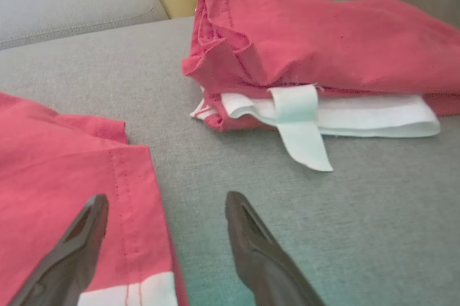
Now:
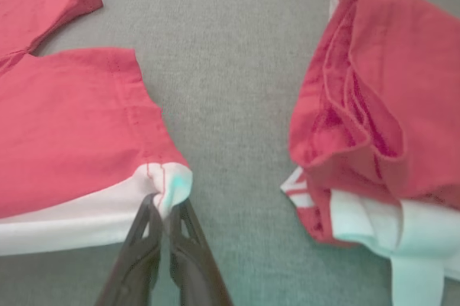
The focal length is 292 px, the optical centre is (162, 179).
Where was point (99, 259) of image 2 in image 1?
hidden
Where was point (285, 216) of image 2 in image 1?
[198, 131]
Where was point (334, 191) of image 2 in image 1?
[223, 94]
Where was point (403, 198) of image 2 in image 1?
[270, 87]
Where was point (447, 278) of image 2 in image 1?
[323, 135]
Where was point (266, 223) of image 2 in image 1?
[185, 138]
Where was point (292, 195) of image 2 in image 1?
[198, 115]
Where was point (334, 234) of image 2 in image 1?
[229, 114]
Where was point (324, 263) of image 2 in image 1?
[235, 150]
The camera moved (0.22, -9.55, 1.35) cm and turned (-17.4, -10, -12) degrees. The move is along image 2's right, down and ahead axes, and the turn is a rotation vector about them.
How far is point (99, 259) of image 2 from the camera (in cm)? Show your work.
In image 1: hidden, so can't triangulate
Estimated depth ~ 15.4 cm
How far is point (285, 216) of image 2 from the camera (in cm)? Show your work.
In image 1: (198, 131)
Lens distortion: small
Corrected for the turn = (198, 131) rotated by (17.4, 10, 12) degrees = (279, 44)
Disparity in y = 44 - 216 = -172 px
Pixels from centre = 44 - 179 = -135 px
Depth = (focal length * move down - pixels from centre * move ahead) / disparity = (292 * (-9.55) - (-135) * 1.35) / (-172) = (-2788.6 - (-182.25)) / (-172) = -2606.35 / (-172) = 15.2 cm
